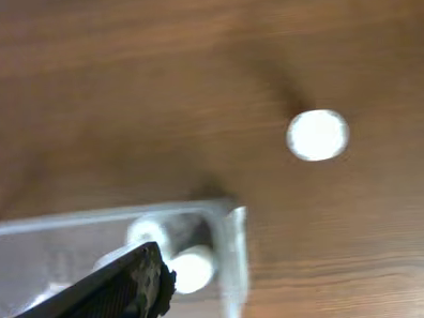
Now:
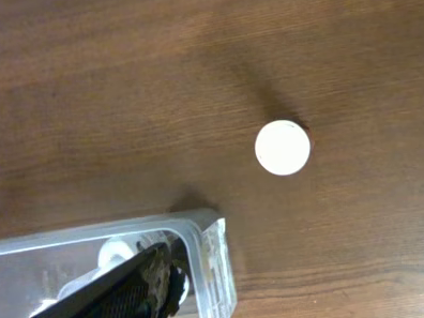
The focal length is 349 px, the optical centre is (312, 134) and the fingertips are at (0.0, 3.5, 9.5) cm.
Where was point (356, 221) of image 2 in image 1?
[369, 215]
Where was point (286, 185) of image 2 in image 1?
[303, 178]
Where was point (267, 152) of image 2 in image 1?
[301, 139]
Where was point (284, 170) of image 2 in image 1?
[318, 156]
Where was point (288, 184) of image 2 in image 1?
[305, 178]
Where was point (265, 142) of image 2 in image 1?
[302, 129]
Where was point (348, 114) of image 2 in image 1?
[364, 113]
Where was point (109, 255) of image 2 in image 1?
[139, 233]
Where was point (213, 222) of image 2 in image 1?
[232, 210]
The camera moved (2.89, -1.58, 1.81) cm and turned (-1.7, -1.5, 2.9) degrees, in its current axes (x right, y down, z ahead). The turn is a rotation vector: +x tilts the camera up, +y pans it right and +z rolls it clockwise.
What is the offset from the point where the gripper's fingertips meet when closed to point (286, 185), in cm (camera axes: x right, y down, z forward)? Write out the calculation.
Same point in image 1: (303, 178)
Lens distortion: small
Corrected for the turn = (303, 178) rotated by (1.7, 1.5, -2.9) degrees = (314, 168)
Disparity in x = 314 − 286 = 28 px
Pixels from centre = 314 − 312 = 2 px
Depth = (focal length × move right − pixels from centre × move ahead) ÷ disparity = (349 × 2.89 − 2 × 1.81) ÷ 28 = (1008.61 − 3.62) ÷ 28 = 1004.99 ÷ 28 = 35.9 cm
Right of the camera = (x − centre x) × depth ÷ focal length = (286 − 312) × 35.9 ÷ 349 = -2.7 cm
Down from the camera = (y − centre y) × depth ÷ focal length = (185 − 134) × 35.9 ÷ 349 = 5.2 cm
From the fingertips = (right, down, depth) − fingertips = (-2.7, 5.2, 35.9) − (0.0, 3.5, 9.5) = (-2.7, 1.7, 26.4) cm
Between the fingers? no
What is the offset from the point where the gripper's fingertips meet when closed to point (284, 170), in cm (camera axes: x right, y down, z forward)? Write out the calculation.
Same point in image 1: (318, 156)
Lens distortion: small
Corrected for the turn = (318, 156) rotated by (1.7, 1.5, -2.9) degrees = (328, 145)
Disparity in x = 328 − 284 = 44 px
Pixels from centre = 328 − 312 = 16 px
Depth = (focal length × move right − pixels from centre × move ahead) ÷ disparity = (349 × 2.89 − 16 × 1.81) ÷ 44 = (1008.61 − 28.96) ÷ 44 = 979.65 ÷ 44 = 22.3 cm
Right of the camera = (x − centre x) × depth ÷ focal length = (284 − 312) × 22.3 ÷ 349 = -1.8 cm
Down from the camera = (y − centre y) × depth ÷ focal length = (170 − 134) × 22.3 ÷ 349 = 2.3 cm
From the fingertips = (right, down, depth) − fingertips = (-1.8, 2.3, 22.3) − (0.0, 3.5, 9.5) = (-1.8, -1.2, 12.8) cm
Between the fingers? no
